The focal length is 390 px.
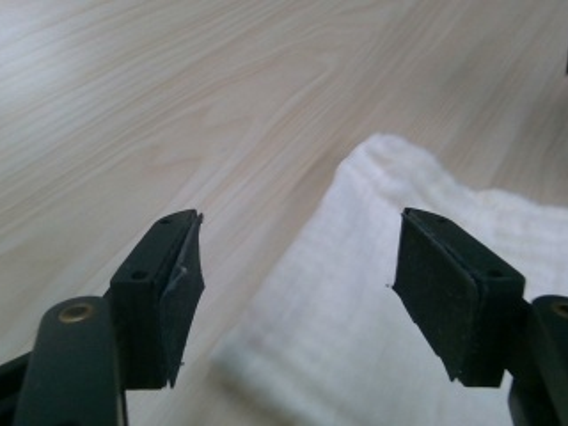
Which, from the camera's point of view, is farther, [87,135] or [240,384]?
[87,135]

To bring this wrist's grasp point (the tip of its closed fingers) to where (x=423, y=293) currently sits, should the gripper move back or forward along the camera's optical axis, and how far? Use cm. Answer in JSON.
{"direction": "back", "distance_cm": 2.4}

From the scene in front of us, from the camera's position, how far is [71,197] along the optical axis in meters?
0.175

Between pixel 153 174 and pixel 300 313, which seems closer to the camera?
pixel 300 313

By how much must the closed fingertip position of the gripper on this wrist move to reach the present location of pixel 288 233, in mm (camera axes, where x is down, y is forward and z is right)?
(2, 75, -1)

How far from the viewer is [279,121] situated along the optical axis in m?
0.225

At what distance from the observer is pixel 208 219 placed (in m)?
0.183

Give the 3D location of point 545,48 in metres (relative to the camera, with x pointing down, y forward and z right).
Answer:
(-0.134, 0.325, 0.213)

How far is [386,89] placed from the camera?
0.847 ft

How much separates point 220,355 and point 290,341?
29mm

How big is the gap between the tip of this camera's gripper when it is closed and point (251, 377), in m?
0.071

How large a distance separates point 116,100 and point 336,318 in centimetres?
16.4

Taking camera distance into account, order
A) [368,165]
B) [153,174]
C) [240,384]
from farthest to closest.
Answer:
1. [368,165]
2. [153,174]
3. [240,384]

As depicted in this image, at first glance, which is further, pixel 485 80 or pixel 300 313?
pixel 485 80

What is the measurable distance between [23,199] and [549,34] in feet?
1.341

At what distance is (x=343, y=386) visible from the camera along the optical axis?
6.21 inches

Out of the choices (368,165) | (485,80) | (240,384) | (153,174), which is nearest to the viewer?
(240,384)

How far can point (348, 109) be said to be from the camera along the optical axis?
242mm

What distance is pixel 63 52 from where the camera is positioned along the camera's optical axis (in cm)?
21.9

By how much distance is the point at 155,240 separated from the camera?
8.3 centimetres

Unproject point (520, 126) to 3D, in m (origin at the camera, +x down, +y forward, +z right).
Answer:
(-0.058, 0.266, 0.158)

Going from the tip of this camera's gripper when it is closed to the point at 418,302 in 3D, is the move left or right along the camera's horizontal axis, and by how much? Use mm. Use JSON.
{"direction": "right", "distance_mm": 28}

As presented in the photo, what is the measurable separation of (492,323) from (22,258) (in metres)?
0.171

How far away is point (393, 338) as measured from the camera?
0.565 feet

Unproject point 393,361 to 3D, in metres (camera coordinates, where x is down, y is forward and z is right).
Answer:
(0.063, 0.167, 0.046)

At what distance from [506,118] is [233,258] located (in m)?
0.214

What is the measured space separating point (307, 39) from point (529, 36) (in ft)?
0.653
